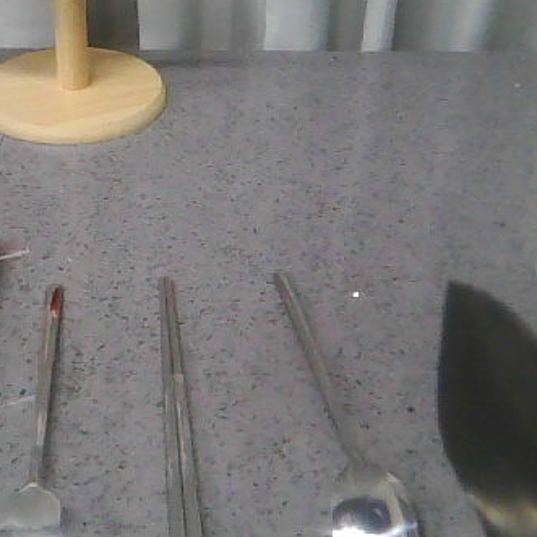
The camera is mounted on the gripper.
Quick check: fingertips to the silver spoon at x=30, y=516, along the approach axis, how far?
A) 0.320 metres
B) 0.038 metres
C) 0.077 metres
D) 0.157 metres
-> D
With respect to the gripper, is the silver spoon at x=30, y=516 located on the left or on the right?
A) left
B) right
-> A
